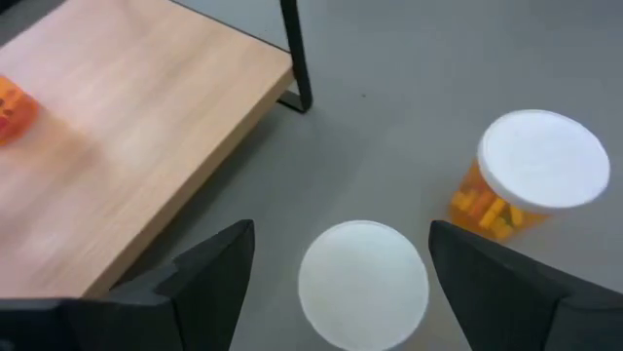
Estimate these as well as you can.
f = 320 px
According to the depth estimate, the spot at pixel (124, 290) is 61 millimeters from the camera.
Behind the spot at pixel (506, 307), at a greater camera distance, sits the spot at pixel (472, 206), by 82 millimeters.
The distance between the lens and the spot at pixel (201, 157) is 161 millimeters.
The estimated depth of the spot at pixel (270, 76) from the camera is 180 millimeters.
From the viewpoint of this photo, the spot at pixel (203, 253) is 78 millimeters away.
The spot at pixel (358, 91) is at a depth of 226 millimeters.
